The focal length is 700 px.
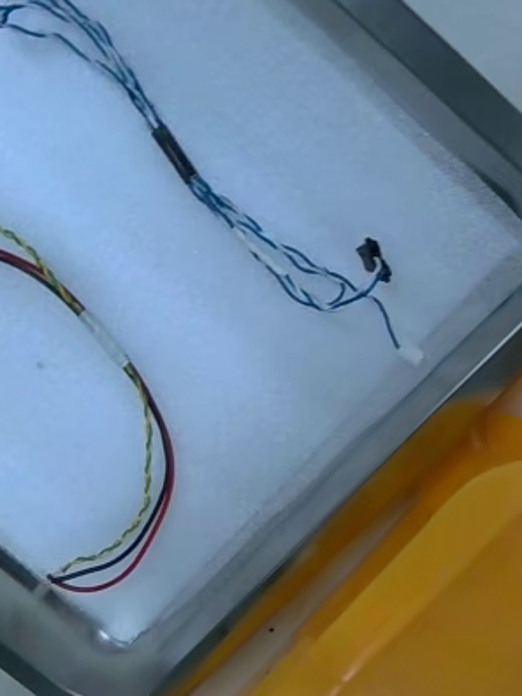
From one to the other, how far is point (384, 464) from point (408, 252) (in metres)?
0.070

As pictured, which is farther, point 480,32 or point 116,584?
point 116,584

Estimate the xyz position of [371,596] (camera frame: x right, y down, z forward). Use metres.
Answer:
(0.031, 0.069, 0.189)

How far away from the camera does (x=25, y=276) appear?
0.250 m

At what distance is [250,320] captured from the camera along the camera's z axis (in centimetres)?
24.1

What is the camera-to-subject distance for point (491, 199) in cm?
22.3

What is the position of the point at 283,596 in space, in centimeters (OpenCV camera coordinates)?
(0.8, 8.6, 23.5)

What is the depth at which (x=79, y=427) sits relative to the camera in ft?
0.849

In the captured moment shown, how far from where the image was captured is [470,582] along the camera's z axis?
0.254 m

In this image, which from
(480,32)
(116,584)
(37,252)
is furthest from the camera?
(116,584)

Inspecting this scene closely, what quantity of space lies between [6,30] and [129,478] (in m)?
0.159

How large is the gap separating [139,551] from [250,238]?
12.6 cm

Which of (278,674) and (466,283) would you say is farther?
(466,283)

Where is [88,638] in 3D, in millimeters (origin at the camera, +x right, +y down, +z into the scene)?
(-68, 115, 269)

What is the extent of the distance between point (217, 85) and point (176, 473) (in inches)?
5.32

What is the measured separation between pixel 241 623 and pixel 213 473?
0.176ft

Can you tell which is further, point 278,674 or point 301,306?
point 301,306

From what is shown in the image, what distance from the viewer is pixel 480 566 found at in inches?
9.93

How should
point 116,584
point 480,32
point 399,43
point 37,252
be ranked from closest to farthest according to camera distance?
point 399,43 → point 480,32 → point 37,252 → point 116,584

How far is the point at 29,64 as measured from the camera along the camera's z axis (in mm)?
234

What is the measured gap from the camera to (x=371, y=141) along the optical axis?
0.739 feet

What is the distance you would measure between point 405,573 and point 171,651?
0.114 meters

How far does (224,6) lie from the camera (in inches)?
8.79
